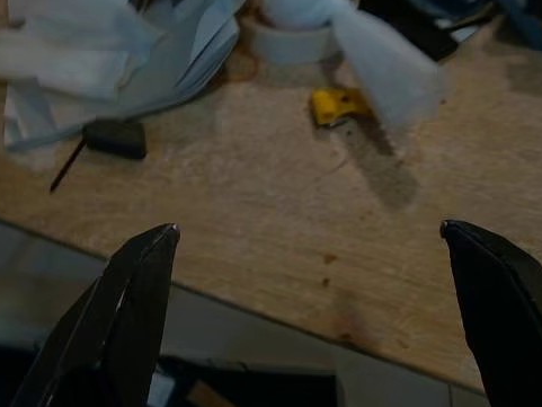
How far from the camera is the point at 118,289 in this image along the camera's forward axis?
3.11 inches

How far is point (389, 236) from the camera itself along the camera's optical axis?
193mm

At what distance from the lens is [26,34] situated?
0.272m

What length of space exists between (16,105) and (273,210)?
0.151 m

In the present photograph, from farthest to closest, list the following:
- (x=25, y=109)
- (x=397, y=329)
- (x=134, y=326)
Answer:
(x=25, y=109), (x=397, y=329), (x=134, y=326)

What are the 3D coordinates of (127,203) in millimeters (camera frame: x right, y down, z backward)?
(-65, 0, -208)

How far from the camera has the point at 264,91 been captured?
9.52 inches

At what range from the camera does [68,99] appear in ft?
0.787

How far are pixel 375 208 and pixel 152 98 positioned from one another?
0.123 meters

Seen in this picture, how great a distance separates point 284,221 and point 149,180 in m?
0.067

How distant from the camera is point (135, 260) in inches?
3.41

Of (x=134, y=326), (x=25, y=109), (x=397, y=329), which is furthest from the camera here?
(x=25, y=109)

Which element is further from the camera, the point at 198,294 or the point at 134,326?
the point at 198,294

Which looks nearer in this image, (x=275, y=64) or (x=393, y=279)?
(x=393, y=279)

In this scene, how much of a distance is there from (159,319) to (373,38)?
6.53 inches

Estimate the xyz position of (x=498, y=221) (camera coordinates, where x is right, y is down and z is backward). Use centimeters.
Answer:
(9.6, 0.8, -19.3)

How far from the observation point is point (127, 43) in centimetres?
24.7

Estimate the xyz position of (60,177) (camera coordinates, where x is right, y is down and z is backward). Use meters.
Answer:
(-0.100, -0.012, -0.218)

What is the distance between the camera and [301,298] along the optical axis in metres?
0.181

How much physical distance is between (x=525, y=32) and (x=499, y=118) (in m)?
0.070

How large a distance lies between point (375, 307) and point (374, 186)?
0.182 feet

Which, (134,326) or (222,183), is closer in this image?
(134,326)

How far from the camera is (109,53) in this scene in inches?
9.70
